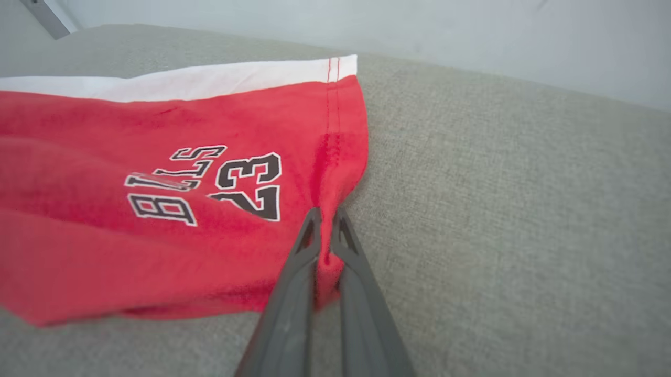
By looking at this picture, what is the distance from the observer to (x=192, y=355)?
91mm

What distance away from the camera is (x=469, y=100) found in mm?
163

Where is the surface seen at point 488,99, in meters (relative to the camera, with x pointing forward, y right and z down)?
(0.164, 0.100, -0.057)

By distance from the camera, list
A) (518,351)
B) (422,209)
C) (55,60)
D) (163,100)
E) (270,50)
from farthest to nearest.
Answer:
(55,60) > (270,50) > (163,100) > (422,209) > (518,351)

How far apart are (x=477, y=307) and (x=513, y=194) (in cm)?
5.7

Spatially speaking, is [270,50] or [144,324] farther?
[270,50]

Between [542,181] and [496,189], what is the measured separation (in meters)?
0.02

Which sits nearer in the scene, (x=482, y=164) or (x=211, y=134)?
(x=482, y=164)

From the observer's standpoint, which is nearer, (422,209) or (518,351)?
(518,351)

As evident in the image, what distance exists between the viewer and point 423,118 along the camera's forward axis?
0.498ft

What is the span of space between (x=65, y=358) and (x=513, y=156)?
0.710ft

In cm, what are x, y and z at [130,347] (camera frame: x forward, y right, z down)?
(9.4, -7.6, 6.0)

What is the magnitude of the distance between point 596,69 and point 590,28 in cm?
4.7

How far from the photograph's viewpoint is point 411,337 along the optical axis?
0.09m

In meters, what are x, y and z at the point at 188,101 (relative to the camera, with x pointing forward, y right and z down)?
(0.186, -0.105, -0.063)

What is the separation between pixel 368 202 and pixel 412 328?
52mm

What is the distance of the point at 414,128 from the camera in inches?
5.74

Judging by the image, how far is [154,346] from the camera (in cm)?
9.3

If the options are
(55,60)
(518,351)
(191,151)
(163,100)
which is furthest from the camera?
(55,60)

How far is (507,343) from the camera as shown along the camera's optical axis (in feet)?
0.27

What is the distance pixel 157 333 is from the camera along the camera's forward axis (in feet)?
0.31

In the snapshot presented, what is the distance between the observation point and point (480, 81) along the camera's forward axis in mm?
180

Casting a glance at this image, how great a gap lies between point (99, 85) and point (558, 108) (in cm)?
34.1
